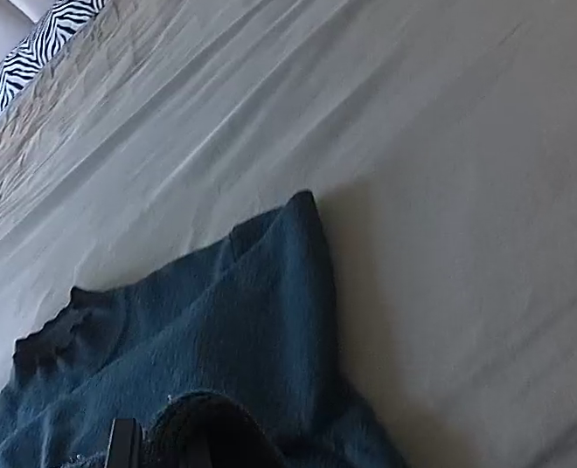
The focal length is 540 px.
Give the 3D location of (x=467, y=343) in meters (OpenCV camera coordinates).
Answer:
(0.092, 0.052, 0.257)

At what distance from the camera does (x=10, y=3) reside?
1702 millimetres

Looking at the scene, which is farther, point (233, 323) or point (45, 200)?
point (45, 200)

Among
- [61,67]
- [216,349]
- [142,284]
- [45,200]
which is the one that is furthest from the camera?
[61,67]

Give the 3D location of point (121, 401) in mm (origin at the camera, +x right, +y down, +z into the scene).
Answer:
(-119, 122, 365)

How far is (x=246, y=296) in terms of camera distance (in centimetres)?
36.1

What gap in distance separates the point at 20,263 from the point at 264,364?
539mm

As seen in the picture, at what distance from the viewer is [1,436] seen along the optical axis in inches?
17.98

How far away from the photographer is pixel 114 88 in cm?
89.9

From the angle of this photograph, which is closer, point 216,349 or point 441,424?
point 441,424

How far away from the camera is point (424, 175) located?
0.34 m

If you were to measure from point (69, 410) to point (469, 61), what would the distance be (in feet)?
1.36

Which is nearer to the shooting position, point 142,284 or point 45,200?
point 142,284

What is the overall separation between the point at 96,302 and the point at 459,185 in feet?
1.10

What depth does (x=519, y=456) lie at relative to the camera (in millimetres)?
208

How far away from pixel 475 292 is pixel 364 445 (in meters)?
0.10

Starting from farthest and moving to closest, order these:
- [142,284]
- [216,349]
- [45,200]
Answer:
[45,200], [142,284], [216,349]

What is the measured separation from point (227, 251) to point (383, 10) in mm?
276

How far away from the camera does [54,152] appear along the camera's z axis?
0.94 m

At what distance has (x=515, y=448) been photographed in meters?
0.21

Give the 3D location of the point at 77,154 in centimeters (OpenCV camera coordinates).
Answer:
(-34.0, -13.5, 83.1)

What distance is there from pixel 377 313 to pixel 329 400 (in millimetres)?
58

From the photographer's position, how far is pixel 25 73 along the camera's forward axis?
1527 mm
